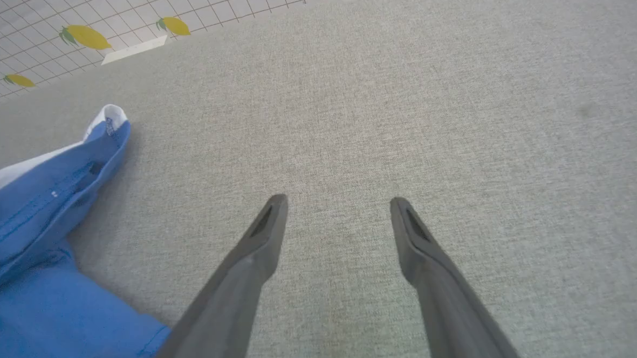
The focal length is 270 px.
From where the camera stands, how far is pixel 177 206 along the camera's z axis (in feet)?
0.572

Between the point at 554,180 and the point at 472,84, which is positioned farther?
the point at 472,84

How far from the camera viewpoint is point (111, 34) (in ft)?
2.433

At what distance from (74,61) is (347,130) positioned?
1.038 m

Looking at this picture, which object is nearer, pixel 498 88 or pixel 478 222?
pixel 478 222

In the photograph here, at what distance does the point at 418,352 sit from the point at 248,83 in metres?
0.214

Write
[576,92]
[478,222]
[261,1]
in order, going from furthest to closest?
1. [261,1]
2. [576,92]
3. [478,222]

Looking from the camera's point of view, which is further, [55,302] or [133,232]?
[133,232]

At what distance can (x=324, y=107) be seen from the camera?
0.618ft

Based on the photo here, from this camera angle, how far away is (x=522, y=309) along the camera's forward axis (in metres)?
0.110

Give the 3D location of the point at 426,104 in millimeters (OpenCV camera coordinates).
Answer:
(71, -48, 171)

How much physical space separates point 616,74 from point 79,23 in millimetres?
1062

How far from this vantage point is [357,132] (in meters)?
0.171

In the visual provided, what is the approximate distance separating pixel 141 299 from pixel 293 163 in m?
0.116

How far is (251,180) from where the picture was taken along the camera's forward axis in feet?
0.560

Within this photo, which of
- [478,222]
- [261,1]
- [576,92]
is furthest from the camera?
[261,1]

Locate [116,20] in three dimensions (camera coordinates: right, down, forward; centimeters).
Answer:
(-54.2, -42.8, 70.8)

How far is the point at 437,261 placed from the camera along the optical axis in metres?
0.074

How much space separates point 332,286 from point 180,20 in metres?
0.861

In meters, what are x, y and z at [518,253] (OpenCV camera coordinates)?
(0.094, 0.035, 0.120)

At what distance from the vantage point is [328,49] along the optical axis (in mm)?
223

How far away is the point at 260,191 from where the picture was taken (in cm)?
16.5

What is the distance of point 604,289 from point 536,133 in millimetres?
85
